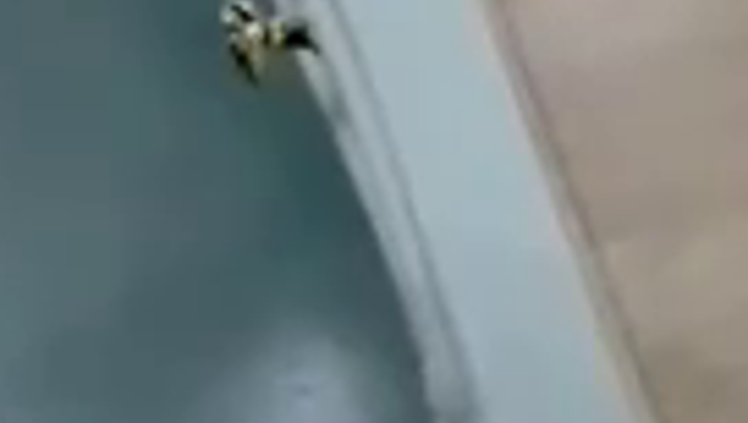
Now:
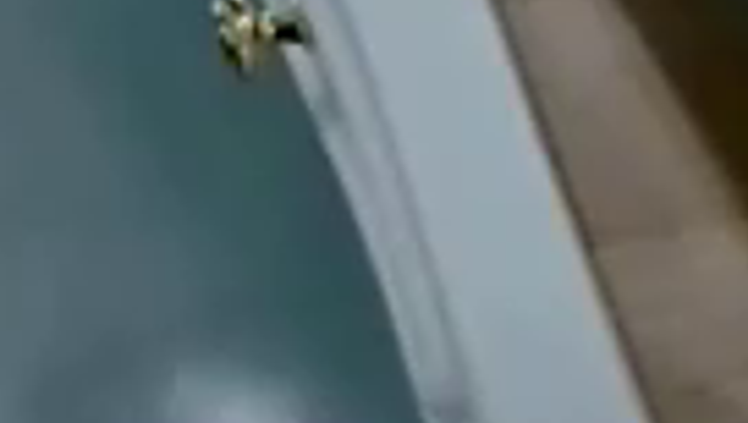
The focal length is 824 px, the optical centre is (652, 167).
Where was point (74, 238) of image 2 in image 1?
[204, 218]
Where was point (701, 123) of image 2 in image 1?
out of view
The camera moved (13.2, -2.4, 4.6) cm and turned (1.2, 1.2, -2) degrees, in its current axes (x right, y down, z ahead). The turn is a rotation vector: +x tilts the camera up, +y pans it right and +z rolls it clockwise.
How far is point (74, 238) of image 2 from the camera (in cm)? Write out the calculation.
Match in image 1: (204, 218)
Lens distortion: too large to triangulate
Estimated depth ~ 89.2 cm
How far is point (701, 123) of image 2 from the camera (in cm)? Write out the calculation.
Match in image 1: out of view, so can't triangulate
Estimated depth ~ 27.9 cm
